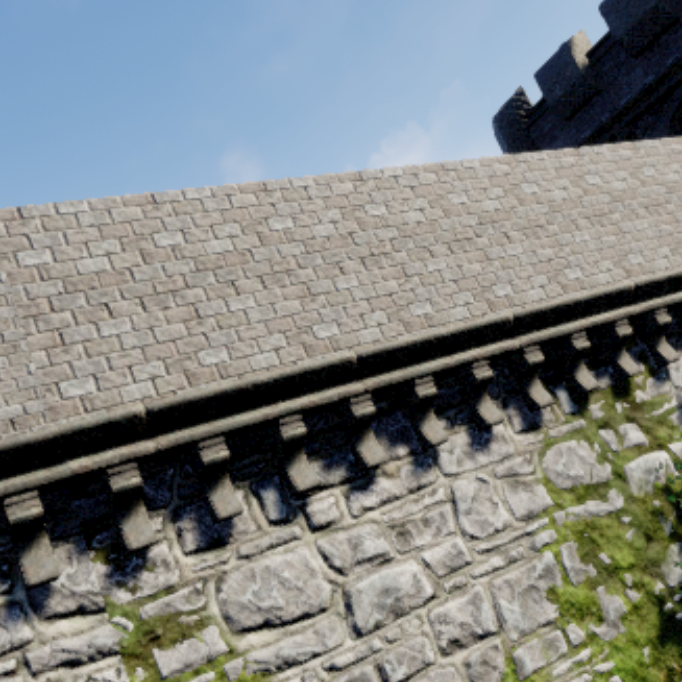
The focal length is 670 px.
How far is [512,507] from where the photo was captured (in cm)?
897

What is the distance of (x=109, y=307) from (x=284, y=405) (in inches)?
86.6

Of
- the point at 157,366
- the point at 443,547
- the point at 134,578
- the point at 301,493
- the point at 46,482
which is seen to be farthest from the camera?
the point at 443,547

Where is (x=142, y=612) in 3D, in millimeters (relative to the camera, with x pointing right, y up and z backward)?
(-1989, -2719, -6215)

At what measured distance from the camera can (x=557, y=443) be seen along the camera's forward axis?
32.2ft

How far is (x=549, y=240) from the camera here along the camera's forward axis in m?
10.8

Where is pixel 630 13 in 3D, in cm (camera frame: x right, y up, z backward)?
(770, 880, -2067)

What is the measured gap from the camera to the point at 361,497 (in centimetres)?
796

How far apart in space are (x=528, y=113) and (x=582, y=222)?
47.3 feet

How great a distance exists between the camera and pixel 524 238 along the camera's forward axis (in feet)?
34.5

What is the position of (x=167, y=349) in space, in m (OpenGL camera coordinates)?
(-1.89, -0.11, -7.01)

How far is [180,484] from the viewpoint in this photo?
6948 millimetres

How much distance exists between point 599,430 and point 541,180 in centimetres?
398

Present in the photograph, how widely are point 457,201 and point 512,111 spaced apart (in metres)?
16.1

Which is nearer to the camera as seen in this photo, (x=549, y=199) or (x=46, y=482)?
(x=46, y=482)

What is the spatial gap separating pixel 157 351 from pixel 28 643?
10.3ft

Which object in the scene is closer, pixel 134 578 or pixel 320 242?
pixel 134 578

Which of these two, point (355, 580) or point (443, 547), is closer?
point (355, 580)

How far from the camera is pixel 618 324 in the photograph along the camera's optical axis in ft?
35.7

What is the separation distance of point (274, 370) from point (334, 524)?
193 centimetres

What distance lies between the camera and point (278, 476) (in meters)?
7.55

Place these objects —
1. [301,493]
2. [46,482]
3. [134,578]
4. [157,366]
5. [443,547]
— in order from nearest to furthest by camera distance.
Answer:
[46,482] → [134,578] → [157,366] → [301,493] → [443,547]

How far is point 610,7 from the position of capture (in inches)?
831
